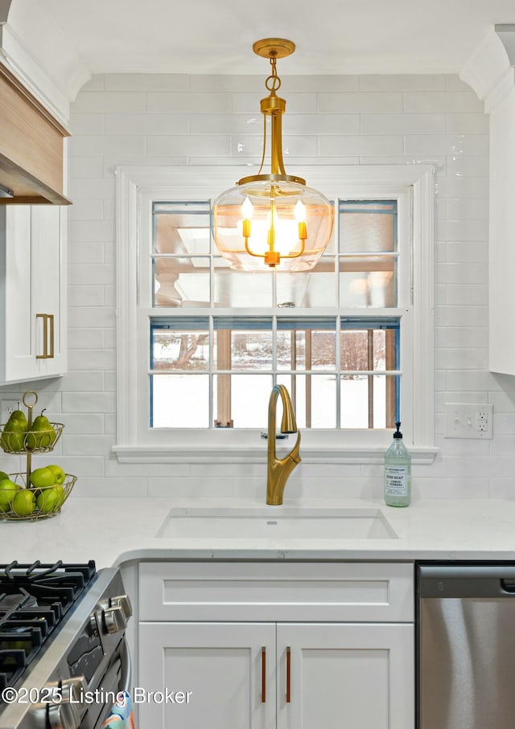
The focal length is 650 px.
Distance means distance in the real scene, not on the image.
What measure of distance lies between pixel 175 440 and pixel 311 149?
125 centimetres

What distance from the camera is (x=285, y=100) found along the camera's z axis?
237 centimetres

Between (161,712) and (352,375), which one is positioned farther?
(352,375)

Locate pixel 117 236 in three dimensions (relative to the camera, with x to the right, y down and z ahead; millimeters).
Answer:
(-544, -496, 2508)

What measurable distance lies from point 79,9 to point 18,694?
1.95m

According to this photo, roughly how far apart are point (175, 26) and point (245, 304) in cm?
100

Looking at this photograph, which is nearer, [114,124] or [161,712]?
[161,712]

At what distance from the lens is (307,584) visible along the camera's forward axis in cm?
187

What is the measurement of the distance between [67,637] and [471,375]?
180 cm

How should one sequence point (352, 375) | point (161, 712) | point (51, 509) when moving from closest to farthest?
1. point (161, 712)
2. point (51, 509)
3. point (352, 375)

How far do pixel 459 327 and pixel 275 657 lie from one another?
1.40m

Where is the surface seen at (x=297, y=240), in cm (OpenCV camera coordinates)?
(14, -43, 224)

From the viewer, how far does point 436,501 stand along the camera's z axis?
2.46 meters

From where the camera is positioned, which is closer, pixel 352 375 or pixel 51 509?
pixel 51 509

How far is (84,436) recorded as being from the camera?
99.6 inches

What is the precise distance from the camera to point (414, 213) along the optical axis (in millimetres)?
2504

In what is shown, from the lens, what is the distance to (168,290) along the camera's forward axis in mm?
2572

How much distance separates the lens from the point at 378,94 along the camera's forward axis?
8.24ft

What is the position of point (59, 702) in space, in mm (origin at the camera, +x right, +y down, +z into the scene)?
(-330, 563, 1075)

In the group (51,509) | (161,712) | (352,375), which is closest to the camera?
(161,712)

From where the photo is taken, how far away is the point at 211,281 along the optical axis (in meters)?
2.55

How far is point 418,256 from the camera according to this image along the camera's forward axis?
8.21ft

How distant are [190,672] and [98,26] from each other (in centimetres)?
207
